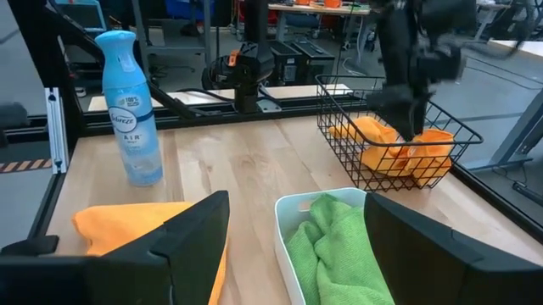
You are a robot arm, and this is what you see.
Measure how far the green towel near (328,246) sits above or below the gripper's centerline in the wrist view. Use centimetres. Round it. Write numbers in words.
down: sixteen centimetres
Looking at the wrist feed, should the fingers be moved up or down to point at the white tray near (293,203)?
down
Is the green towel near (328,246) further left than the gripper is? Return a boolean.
false
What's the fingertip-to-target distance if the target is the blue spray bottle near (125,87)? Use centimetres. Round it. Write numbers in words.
thirty-four centimetres
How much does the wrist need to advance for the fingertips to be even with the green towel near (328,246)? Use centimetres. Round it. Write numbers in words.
sixteen centimetres
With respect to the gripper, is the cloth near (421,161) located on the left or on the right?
right
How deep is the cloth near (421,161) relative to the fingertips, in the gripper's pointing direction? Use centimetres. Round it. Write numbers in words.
thirty-three centimetres
